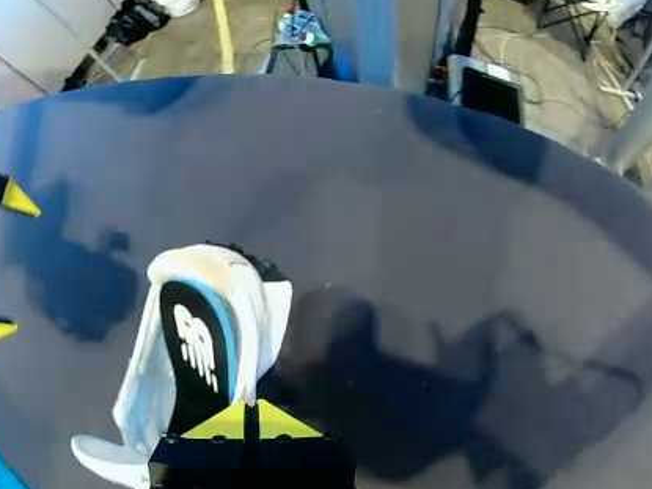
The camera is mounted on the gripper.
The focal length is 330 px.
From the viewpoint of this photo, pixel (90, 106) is 40 centimetres away.
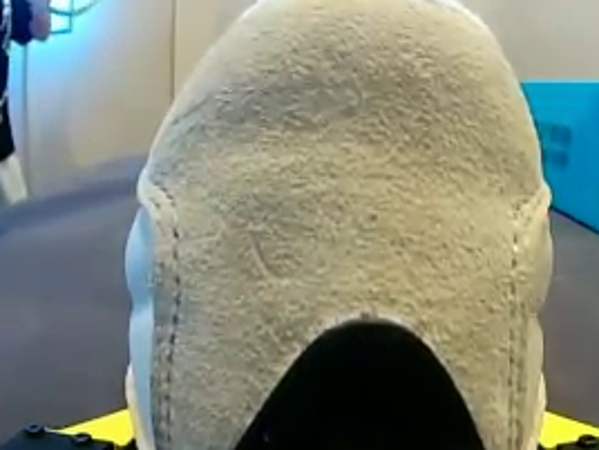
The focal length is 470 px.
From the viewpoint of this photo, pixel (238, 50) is 8 centimetres away.
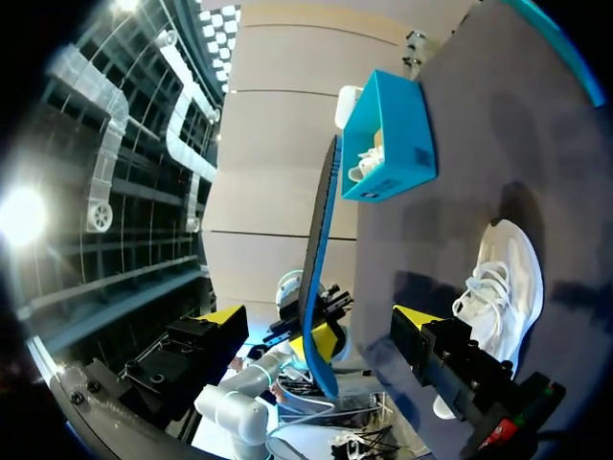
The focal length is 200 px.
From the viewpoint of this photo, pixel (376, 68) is 150 centimetres away.
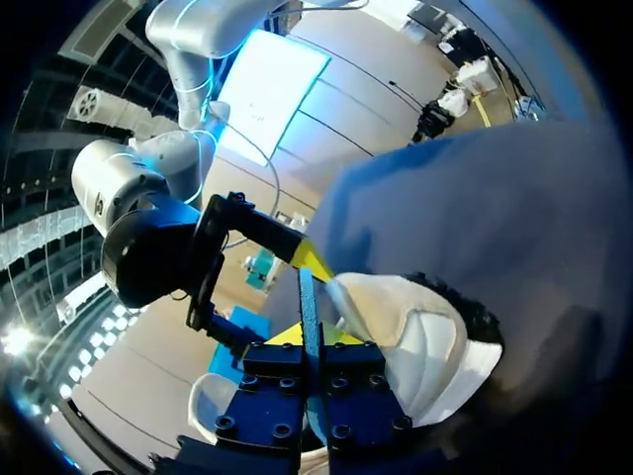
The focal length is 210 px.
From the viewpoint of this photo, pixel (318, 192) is 210 centimetres away.
